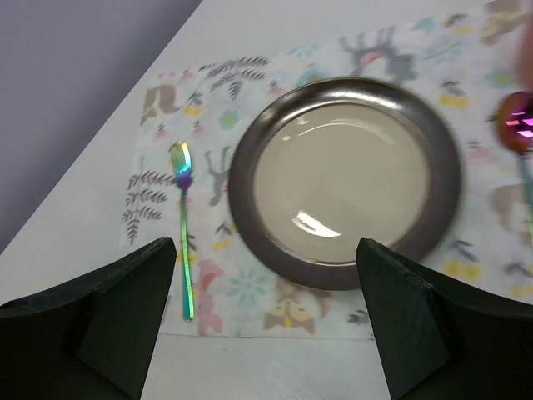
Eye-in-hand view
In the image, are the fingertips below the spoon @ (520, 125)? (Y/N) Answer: Y.
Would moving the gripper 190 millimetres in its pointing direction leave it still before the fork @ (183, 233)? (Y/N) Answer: N.
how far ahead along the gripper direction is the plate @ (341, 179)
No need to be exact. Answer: 158 millimetres.
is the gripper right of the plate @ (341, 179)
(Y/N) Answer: N.
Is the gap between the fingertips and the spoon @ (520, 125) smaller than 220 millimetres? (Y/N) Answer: N.
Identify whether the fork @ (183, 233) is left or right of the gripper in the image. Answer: Left.
